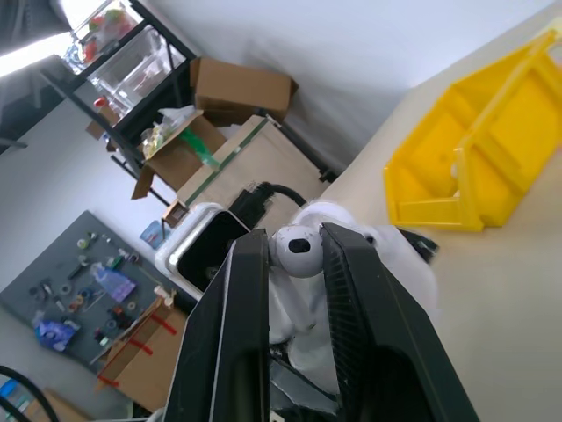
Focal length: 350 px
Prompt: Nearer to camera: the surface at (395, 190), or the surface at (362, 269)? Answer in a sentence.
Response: Between the surface at (395, 190) and the surface at (362, 269), the one that comes first in depth is the surface at (362, 269).

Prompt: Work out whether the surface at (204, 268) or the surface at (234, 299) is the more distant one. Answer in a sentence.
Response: Out of the surface at (204, 268) and the surface at (234, 299), the one further from the camera is the surface at (204, 268).

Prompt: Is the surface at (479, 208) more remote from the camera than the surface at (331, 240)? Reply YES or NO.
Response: YES.

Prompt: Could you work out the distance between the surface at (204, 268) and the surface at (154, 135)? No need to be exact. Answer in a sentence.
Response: Taking depth into account, the surface at (204, 268) and the surface at (154, 135) are 89 centimeters apart.

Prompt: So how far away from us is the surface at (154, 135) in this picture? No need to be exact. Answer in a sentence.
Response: Seen from the camera, the surface at (154, 135) lies at a depth of 97 centimeters.

